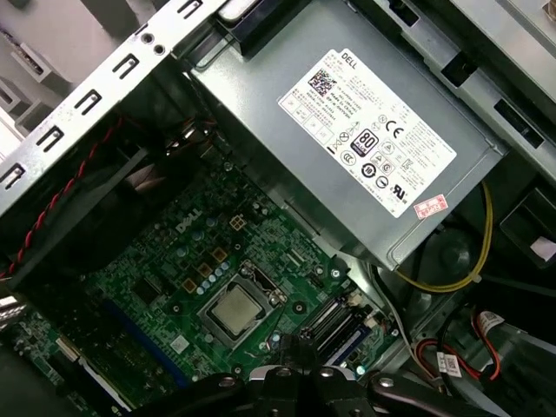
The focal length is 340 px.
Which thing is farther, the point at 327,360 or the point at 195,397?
the point at 327,360

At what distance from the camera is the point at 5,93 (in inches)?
11.44

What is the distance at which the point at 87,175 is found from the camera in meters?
0.16

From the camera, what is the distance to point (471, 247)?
31.2cm

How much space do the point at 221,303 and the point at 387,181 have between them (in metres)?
0.19

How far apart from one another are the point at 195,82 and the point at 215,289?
0.603ft

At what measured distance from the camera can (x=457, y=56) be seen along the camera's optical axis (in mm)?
153

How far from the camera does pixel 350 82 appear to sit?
16.1 centimetres

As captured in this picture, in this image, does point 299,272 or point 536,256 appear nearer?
point 536,256

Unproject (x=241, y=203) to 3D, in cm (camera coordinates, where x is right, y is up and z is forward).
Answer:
(-3.3, 0.8, 30.1)

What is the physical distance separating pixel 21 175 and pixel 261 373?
126 millimetres

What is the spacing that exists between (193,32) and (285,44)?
0.04m

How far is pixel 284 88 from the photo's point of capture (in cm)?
16.1

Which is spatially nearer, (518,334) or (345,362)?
(518,334)

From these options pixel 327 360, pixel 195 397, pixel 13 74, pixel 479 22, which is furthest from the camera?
pixel 13 74

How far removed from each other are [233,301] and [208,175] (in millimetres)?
111

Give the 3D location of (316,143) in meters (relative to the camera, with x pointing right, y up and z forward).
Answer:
(0.018, 0.032, 0.160)

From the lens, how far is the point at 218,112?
188mm

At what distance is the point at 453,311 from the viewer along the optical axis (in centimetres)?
25.8

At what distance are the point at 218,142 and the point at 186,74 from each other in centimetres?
13.6

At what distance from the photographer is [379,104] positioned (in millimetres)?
161

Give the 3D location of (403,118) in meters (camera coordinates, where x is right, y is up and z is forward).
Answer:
(0.059, 0.044, 0.161)

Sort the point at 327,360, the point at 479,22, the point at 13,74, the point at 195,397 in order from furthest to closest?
the point at 13,74, the point at 327,360, the point at 479,22, the point at 195,397
